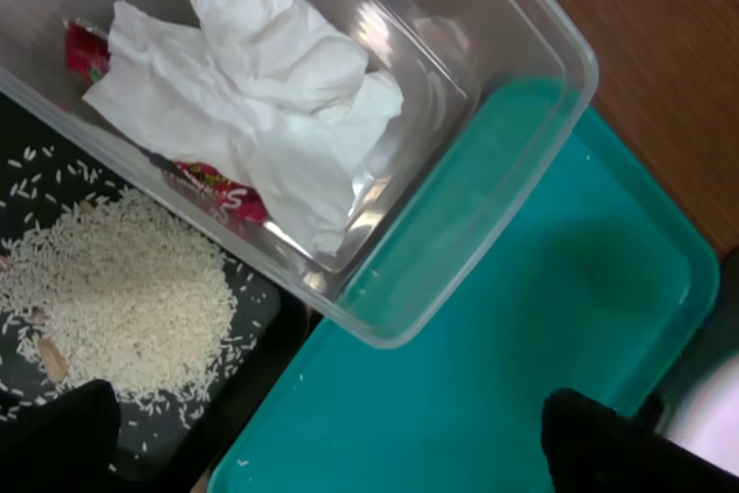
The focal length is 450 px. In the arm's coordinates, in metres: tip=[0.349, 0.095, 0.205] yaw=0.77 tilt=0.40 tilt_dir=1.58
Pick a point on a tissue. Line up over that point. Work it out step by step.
Tissue: at (244, 95)
Going straight down, the gripper lands at: (258, 276)
Offset right in the picture ~ -0.002 m
Offset up in the picture ~ 0.087 m
Picture right, in the arm's axes = (cos(yaw), sin(yaw)) = (cos(0.77), sin(0.77)) = (0.718, 0.696)
Picture up, in the arm's axes = (-sin(yaw), cos(yaw)) = (-0.696, 0.718)
Move = offset right * picture right + offset up * picture up = -0.002 * (0.718, 0.696) + 0.087 * (-0.696, 0.718) = (-0.062, 0.061) m
Goal = tip + move = (0.349, 0.095) + (-0.062, 0.061) = (0.287, 0.156) m
Length of the move = sqrt((-0.062)**2 + 0.061**2) = 0.087 m
Already lined up (within 0.02 m)? 0.087 >= 0.02, so no
